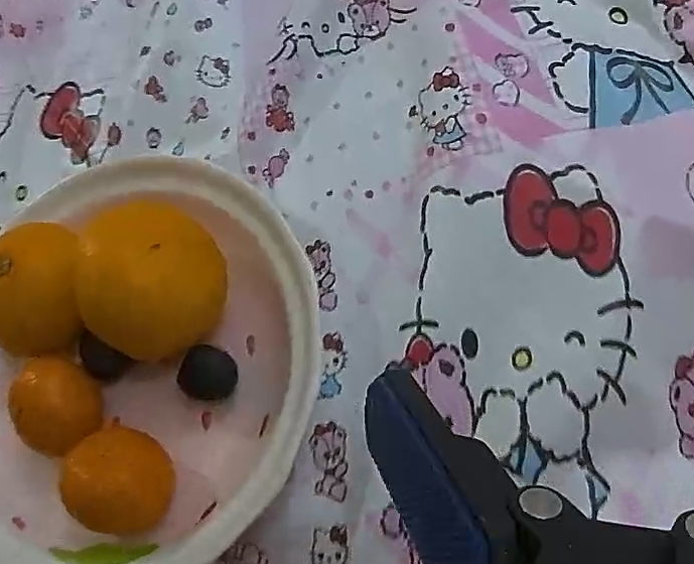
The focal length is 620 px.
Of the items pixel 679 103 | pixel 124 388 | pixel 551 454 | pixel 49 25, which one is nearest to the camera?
pixel 551 454

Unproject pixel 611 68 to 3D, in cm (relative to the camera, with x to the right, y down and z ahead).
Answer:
(11.3, -8.0, 22.7)

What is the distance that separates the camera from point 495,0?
0.254m

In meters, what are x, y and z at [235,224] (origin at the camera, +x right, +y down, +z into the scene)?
(-0.046, -0.024, 0.252)

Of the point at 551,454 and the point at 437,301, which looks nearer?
the point at 551,454

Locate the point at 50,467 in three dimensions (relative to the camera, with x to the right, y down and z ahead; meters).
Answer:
(-0.128, 0.087, 0.248)

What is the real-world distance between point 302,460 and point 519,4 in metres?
0.209

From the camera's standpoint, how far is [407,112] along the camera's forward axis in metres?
0.253

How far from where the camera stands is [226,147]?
277 millimetres

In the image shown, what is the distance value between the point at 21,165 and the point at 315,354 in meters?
0.219

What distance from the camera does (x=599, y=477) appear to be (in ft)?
0.621

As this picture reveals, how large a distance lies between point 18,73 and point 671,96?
369mm

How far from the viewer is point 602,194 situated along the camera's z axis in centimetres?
20.4

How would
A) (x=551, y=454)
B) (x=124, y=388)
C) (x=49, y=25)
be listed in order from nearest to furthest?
(x=551, y=454)
(x=124, y=388)
(x=49, y=25)

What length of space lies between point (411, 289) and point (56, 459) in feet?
0.562

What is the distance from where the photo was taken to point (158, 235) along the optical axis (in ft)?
0.743

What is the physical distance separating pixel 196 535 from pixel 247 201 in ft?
0.432

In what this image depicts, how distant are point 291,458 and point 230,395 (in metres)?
0.053

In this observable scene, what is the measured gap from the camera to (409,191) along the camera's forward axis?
0.239 metres

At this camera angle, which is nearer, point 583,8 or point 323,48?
point 583,8

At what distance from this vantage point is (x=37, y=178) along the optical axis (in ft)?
1.002

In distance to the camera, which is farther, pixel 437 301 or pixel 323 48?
pixel 323 48

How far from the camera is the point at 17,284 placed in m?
0.232
